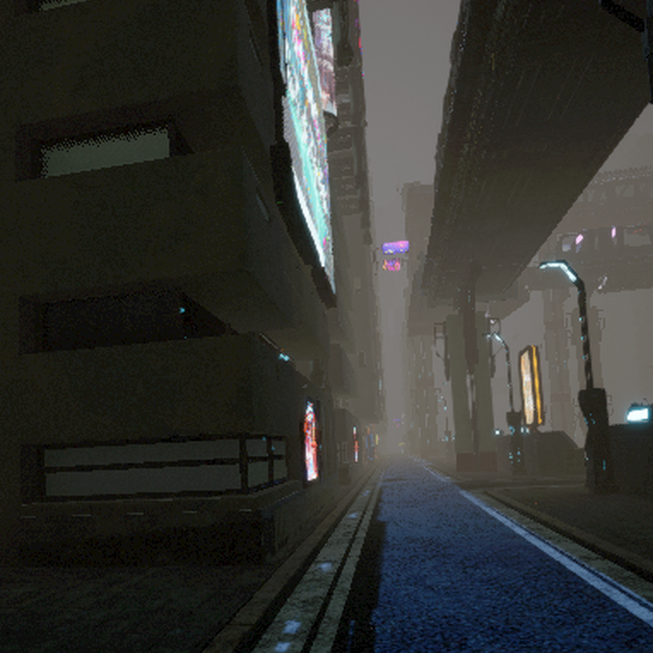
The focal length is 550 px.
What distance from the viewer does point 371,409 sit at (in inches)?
1688

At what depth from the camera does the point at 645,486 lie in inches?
550

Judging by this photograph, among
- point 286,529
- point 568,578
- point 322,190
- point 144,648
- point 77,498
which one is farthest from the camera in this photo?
point 322,190

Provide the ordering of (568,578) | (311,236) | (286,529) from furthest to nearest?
(311,236) > (286,529) > (568,578)

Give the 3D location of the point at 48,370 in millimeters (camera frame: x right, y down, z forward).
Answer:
(-4607, 750, 8707)

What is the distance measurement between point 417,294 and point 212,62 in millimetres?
40601

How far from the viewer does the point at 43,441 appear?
8.46 metres

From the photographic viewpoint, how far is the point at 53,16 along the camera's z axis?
33.1 feet

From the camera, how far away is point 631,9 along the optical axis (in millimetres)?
13973

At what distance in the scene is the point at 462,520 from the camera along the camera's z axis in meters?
11.8

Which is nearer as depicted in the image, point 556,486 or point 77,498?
point 77,498

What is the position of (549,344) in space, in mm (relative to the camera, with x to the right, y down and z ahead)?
(27241, 2867, 70365)

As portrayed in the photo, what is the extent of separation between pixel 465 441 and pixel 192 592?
26.9 m

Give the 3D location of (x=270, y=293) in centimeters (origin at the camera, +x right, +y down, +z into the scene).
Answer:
(-107, -54, 1037)

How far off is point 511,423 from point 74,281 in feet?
72.7

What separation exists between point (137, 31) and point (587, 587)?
10.6 m

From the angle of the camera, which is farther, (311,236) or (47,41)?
(311,236)

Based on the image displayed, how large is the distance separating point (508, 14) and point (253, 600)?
1391cm

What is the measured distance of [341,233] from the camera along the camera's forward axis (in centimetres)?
3294

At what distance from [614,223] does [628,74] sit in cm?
6806

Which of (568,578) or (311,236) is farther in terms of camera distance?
(311,236)

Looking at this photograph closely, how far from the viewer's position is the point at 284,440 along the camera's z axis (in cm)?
1171

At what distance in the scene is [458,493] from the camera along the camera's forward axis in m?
18.3
